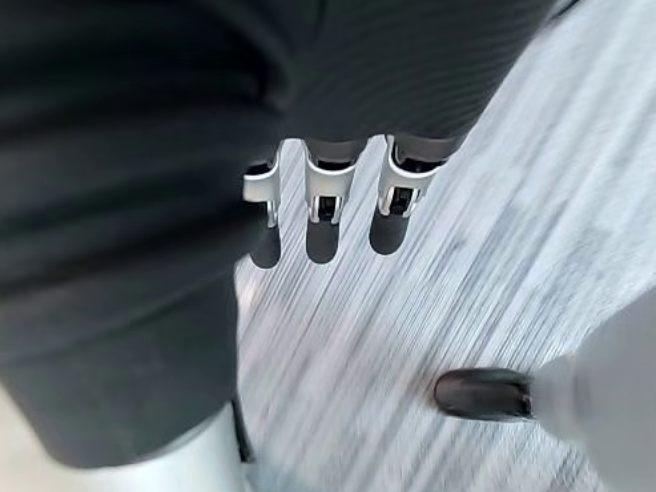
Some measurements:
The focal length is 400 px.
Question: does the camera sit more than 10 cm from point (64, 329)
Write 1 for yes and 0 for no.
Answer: 0

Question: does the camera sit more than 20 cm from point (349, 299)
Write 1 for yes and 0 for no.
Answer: 1

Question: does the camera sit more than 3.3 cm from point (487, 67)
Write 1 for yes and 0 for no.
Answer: 1

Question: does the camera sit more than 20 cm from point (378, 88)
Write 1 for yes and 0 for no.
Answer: 0

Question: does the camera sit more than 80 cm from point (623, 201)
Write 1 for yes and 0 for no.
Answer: 0

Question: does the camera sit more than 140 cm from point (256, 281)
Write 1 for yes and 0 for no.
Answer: 0

